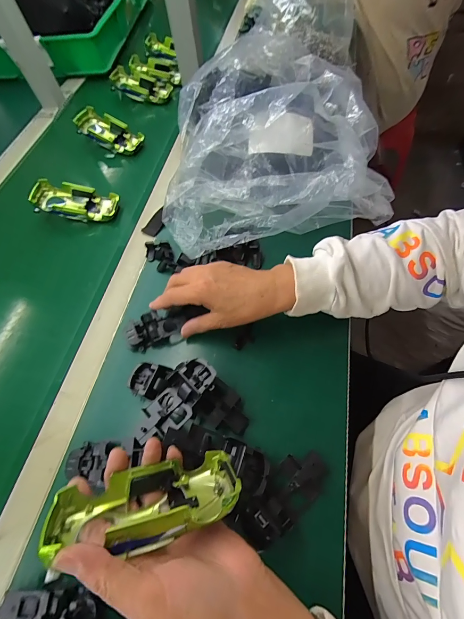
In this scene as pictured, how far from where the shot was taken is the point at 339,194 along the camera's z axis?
394mm

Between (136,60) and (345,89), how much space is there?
0.540 metres

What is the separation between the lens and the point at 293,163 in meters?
0.392

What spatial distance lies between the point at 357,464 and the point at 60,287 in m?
0.491

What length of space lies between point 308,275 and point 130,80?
701 mm

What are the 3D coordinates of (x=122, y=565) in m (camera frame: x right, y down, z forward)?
(-0.065, 0.152, 0.176)

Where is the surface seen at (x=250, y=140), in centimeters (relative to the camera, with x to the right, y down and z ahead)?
(3.0, -26.6, 46.8)

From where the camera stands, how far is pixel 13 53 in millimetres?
607

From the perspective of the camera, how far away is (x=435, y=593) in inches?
8.98

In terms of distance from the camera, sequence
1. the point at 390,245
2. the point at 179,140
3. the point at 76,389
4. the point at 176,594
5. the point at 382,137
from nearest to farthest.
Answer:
1. the point at 176,594
2. the point at 390,245
3. the point at 76,389
4. the point at 179,140
5. the point at 382,137

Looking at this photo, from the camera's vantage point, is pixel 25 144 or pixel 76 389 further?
pixel 25 144

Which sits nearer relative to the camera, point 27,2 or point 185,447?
point 185,447

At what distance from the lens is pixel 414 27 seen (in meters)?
0.829

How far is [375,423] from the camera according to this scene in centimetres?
39.1

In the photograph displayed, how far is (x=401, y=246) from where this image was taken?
1.000 feet

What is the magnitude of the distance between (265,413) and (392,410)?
7.06 inches

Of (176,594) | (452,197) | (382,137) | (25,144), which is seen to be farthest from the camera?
(452,197)

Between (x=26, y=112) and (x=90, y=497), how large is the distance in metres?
1.055

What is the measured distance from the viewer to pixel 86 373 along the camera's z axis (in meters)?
0.370

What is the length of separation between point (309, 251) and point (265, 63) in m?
0.365

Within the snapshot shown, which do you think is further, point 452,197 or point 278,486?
point 452,197

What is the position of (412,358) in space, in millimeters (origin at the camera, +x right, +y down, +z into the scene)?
(548, 148, 900)

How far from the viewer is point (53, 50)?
0.712 metres
